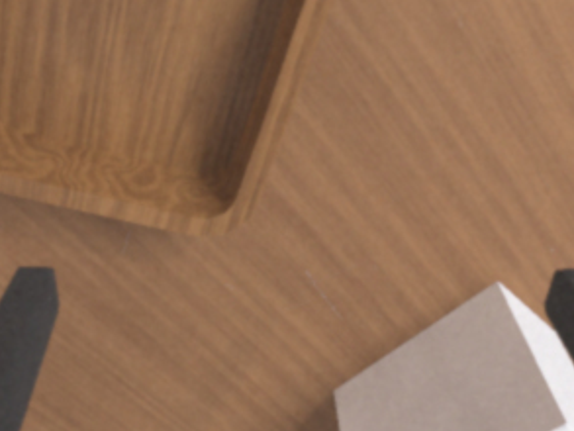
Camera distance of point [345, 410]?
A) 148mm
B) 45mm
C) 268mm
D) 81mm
C
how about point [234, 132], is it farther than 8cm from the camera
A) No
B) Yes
B
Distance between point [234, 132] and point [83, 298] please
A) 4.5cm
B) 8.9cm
B
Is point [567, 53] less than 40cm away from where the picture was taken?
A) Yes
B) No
A
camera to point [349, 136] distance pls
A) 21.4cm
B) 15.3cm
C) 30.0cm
A
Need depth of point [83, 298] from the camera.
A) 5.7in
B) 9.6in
B
